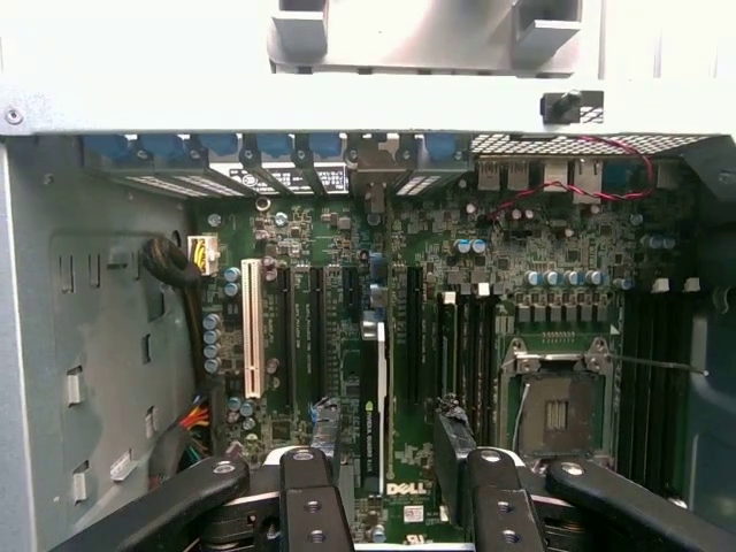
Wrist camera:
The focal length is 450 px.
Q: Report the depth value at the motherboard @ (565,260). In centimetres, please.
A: 29.2
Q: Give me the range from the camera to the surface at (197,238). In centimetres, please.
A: 26.2
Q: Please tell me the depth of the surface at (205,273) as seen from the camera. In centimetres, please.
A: 26.3
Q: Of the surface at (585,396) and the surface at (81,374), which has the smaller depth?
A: surface at (81,374)
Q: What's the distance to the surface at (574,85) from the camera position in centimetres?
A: 13.7
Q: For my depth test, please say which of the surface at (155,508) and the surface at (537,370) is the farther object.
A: surface at (537,370)
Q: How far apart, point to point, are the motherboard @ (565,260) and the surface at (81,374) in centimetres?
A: 27.1
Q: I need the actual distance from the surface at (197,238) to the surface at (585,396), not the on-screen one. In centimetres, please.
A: 26.7
